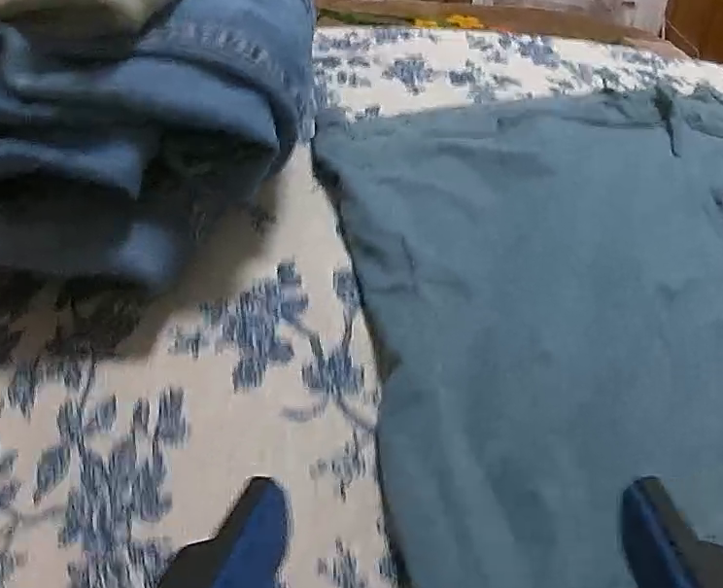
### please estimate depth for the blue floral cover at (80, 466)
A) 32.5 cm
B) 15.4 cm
B) 15.4 cm

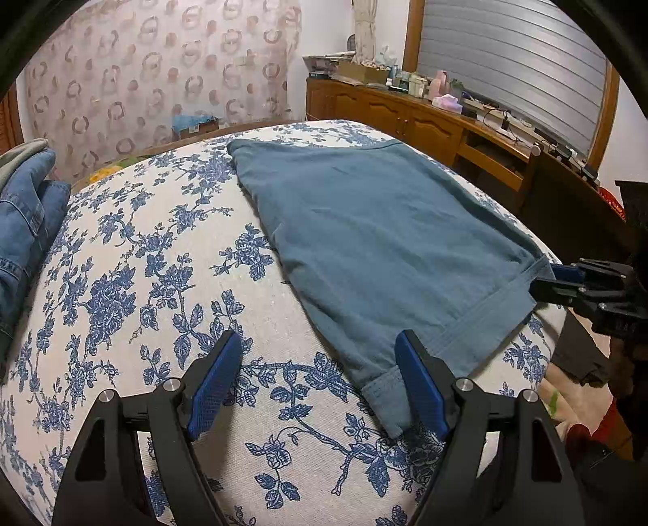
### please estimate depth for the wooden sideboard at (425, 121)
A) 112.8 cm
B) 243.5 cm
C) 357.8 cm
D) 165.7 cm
A) 112.8 cm

